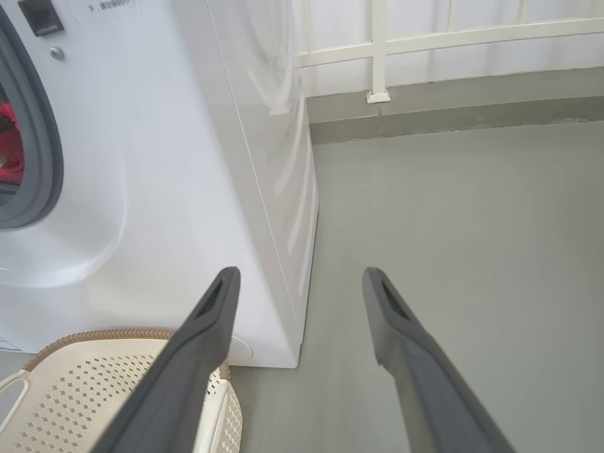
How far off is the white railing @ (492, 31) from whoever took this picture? About 978 mm
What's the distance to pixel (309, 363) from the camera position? About 481 mm
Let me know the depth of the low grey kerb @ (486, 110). About 969 mm
